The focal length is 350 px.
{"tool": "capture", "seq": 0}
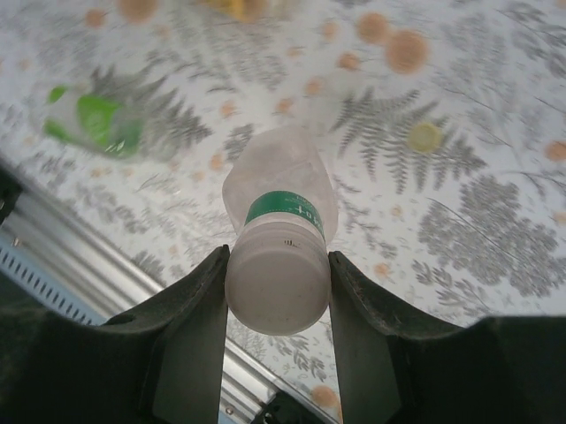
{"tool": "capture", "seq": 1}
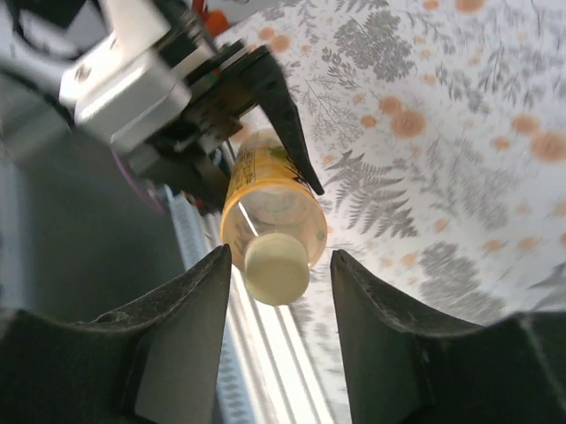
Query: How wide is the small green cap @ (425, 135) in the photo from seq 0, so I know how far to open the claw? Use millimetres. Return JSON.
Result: {"value_mm": 33}
